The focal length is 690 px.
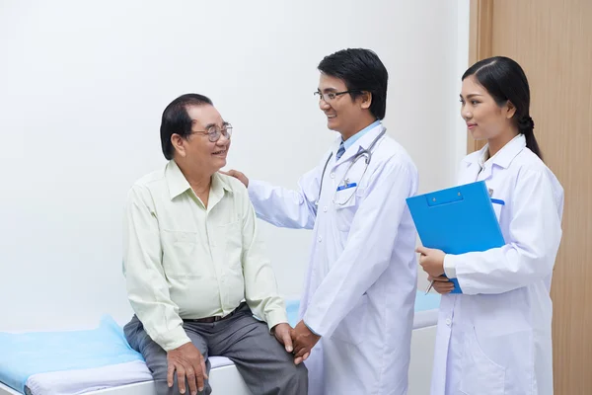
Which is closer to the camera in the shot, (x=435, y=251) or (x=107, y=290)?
(x=435, y=251)

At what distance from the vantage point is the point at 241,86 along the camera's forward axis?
2.87m

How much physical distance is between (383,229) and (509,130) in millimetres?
458

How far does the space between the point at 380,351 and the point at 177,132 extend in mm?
899

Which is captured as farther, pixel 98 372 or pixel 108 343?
pixel 108 343

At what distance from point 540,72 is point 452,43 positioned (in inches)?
21.9

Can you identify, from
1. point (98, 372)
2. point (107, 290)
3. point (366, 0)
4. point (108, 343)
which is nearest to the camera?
point (98, 372)

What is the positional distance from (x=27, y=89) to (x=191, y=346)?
1.12 metres

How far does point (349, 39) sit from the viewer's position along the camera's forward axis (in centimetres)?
323

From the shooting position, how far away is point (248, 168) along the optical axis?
2.91 metres

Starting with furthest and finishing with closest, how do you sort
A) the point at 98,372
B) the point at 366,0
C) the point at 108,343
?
the point at 366,0 → the point at 108,343 → the point at 98,372

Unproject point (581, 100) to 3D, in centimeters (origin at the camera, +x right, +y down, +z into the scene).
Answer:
(128, -43, 310)

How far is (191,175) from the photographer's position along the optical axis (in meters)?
2.16

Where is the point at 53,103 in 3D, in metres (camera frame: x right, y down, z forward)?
(-0.85, -0.33, 2.44)

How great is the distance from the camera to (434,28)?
3.57 meters

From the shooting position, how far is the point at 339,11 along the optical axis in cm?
320

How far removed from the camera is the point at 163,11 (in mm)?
2654

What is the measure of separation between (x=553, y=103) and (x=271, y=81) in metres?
1.32

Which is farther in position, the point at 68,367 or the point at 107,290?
the point at 107,290

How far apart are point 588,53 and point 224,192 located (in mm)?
1844

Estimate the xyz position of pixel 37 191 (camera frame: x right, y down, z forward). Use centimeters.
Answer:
(-90, -2, 242)

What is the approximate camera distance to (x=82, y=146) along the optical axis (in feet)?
8.22

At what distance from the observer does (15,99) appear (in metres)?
2.37
